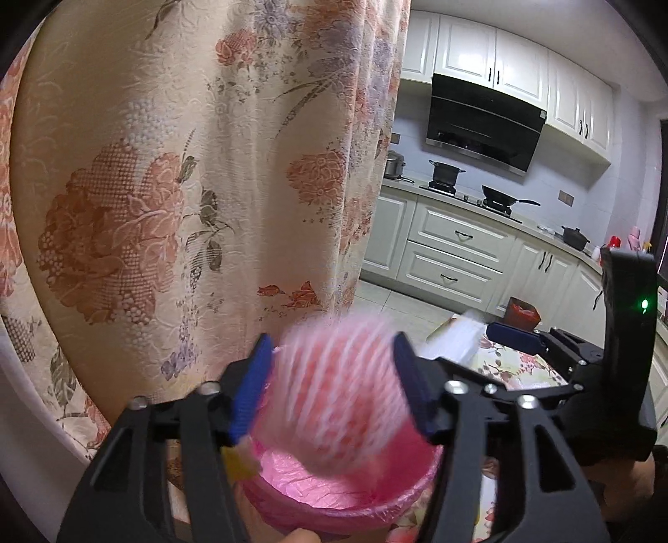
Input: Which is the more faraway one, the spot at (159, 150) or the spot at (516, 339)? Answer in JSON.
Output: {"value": "spot at (516, 339)"}
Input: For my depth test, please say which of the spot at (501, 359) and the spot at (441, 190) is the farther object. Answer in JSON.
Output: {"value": "spot at (441, 190)"}
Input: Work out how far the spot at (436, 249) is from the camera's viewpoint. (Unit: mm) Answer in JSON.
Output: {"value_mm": 1678}
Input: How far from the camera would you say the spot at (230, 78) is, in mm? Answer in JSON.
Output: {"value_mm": 143}
